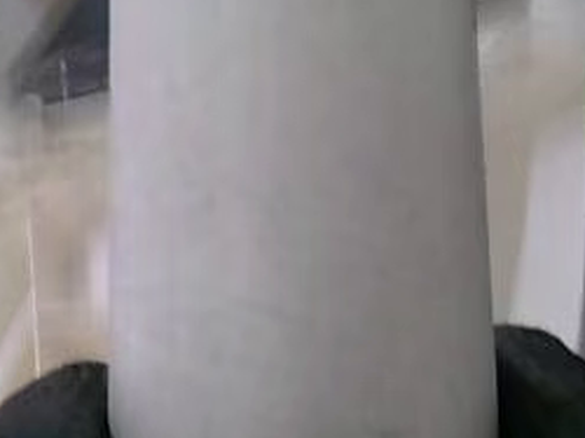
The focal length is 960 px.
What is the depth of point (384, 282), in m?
0.071
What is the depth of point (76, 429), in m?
0.075
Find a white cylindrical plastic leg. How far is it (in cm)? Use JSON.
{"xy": [305, 345], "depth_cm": 7.0}
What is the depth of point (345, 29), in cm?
7.3
